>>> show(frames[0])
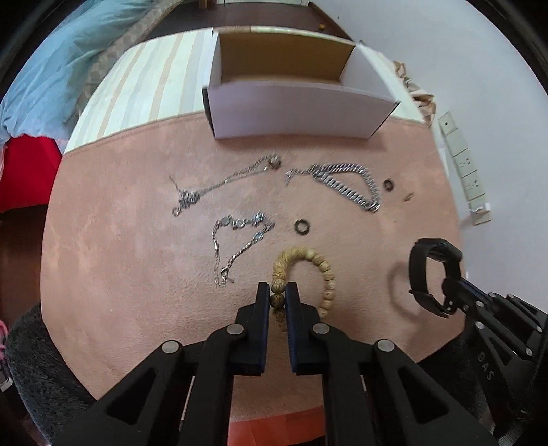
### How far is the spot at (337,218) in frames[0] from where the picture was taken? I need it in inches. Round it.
Roughly 8 inches.

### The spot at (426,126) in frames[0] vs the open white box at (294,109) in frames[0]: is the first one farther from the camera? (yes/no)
Yes.

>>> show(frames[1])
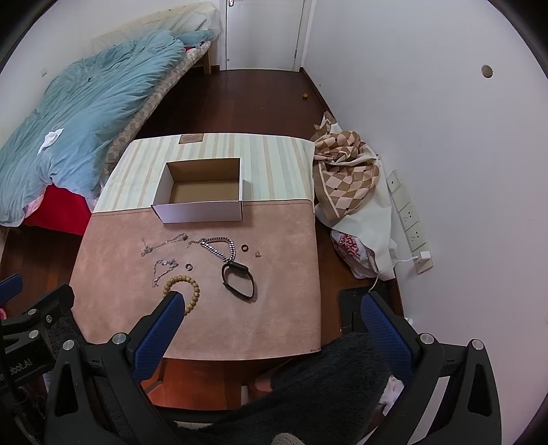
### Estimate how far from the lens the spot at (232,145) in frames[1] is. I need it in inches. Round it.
Roughly 22 inches.

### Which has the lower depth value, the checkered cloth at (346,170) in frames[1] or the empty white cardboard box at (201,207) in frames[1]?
The empty white cardboard box.

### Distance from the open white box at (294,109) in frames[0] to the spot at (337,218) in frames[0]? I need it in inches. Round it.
Roughly 4 inches.

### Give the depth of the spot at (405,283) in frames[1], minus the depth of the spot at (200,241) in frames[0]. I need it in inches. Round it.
22 inches.

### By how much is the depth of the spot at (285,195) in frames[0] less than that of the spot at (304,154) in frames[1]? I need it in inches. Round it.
15 inches.

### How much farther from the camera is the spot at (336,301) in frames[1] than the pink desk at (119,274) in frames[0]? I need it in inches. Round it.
26 inches.

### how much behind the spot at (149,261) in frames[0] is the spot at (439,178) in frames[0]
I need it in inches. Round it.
Roughly 3 inches.

